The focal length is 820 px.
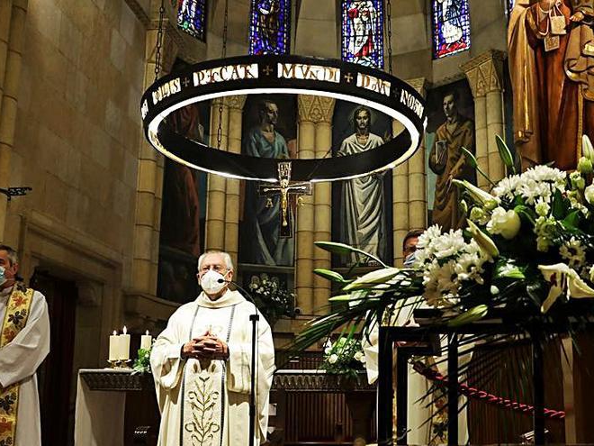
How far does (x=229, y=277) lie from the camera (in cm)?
592

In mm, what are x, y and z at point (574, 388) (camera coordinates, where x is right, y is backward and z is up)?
(820, -2421, -489)

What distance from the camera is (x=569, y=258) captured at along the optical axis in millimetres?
2003

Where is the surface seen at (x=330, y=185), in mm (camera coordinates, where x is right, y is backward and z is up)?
(629, -15314, 704)

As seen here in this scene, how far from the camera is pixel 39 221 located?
944 cm

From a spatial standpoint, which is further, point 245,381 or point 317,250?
point 317,250

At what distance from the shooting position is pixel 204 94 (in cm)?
778

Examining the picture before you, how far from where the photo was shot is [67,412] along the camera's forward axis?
1045cm

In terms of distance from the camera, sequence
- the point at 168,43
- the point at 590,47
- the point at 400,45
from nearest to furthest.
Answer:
the point at 590,47, the point at 168,43, the point at 400,45

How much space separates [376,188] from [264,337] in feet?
32.0

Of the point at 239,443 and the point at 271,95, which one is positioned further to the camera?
the point at 271,95

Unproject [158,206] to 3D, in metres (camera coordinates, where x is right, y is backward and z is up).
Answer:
(-2.15, -12.84, 0.25)

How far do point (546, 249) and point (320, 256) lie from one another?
12.7 metres

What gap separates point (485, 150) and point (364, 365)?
8.72 metres

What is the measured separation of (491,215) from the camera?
2143 millimetres

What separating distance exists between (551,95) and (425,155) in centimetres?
947

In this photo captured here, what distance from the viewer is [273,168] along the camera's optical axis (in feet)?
36.2

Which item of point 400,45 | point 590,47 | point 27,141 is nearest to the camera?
point 590,47

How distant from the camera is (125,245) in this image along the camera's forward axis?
12.1m

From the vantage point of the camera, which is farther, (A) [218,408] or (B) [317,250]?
(B) [317,250]

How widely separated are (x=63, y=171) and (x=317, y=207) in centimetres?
587

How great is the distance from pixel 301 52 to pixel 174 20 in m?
3.19

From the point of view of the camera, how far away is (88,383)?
6088 millimetres
